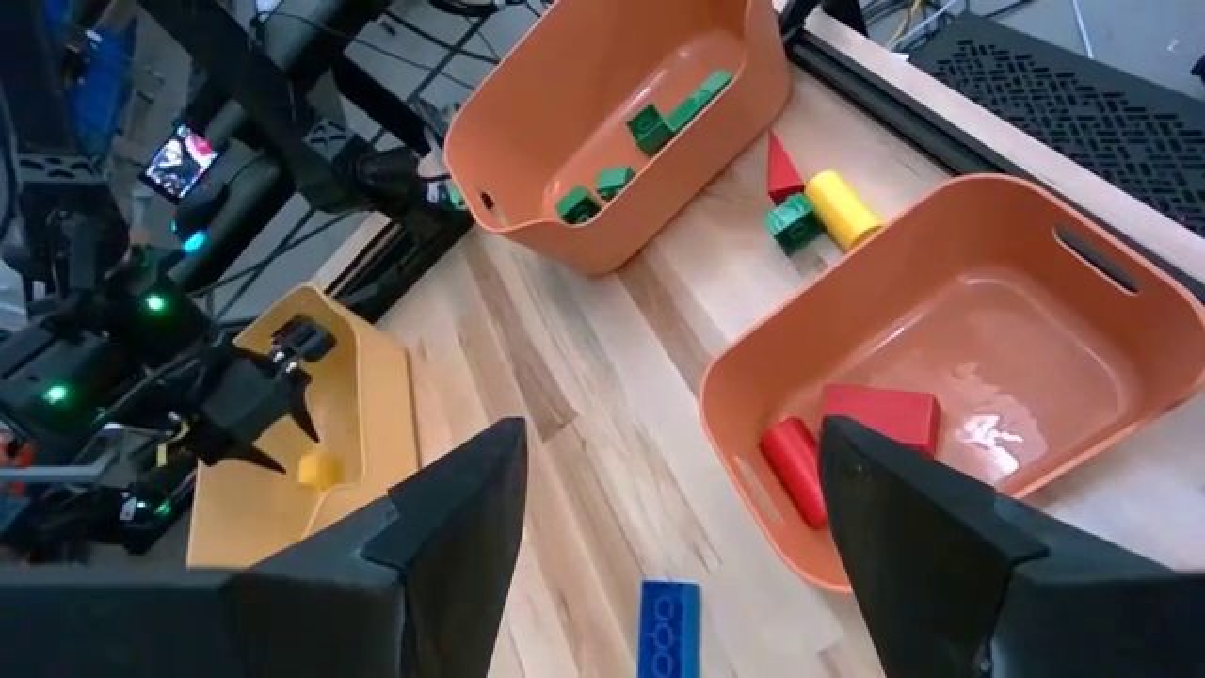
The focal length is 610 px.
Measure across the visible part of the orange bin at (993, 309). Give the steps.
Real size ≈ 15.3 cm
Opposite edges: (869, 240), (1028, 492)
Size in pixels = √((1028 - 869)² + (492 - 240)²) = 298 px
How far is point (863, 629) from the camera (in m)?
0.335
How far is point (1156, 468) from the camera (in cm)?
29.1
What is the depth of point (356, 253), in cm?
79.9
